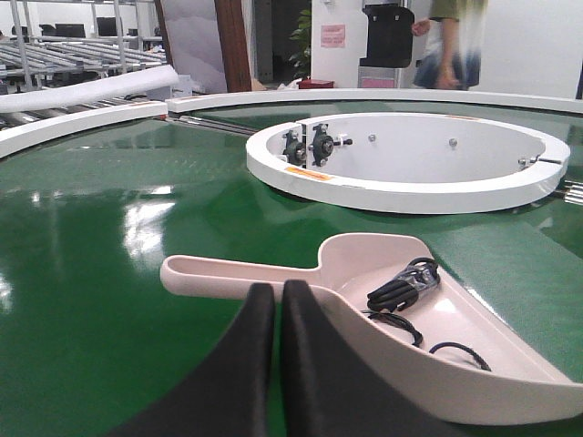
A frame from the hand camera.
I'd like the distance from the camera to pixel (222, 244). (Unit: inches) I'd say 21.7 inches.
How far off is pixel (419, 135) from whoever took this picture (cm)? Close to 114.7 centimetres.
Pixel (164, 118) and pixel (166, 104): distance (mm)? Approximately 50 millimetres.
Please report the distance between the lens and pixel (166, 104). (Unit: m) Estimated at 1.370 metres.
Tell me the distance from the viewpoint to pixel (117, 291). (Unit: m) 0.451 metres or so.
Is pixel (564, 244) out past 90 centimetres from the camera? no
